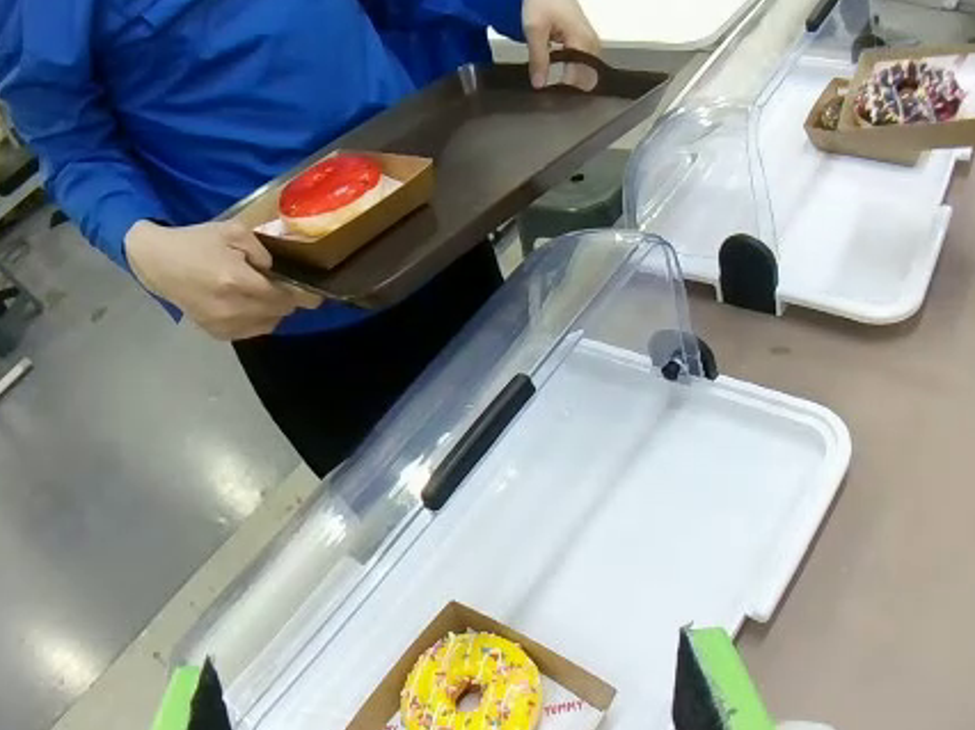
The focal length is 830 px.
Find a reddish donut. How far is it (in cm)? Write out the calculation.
Position in the image: (344, 177)
Endpoints: (280, 205), (378, 166)
Size in the image = sqrt((378 - 280)^2 + (205 - 166)^2) = 105 px
True size ≈ 8.5 cm
Depth = focal length * true size / size in the image = 830 * 8.5 / 105 = 67.2 cm
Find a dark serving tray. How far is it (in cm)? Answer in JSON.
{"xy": [502, 138], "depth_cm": 69.9}
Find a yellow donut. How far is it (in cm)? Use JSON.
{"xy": [456, 664], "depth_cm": 53.2}
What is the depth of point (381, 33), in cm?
86.1
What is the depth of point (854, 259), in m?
0.685
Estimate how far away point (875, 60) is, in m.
0.589
